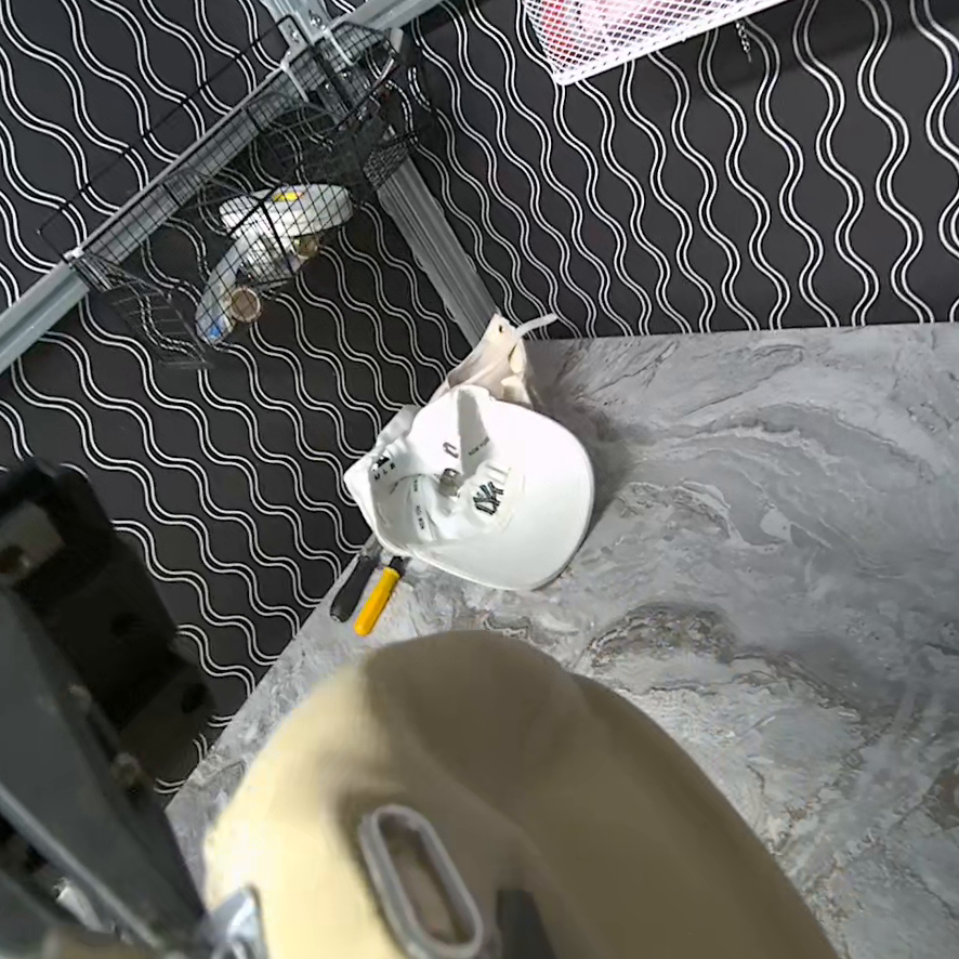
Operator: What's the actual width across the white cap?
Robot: roughly 17.2cm
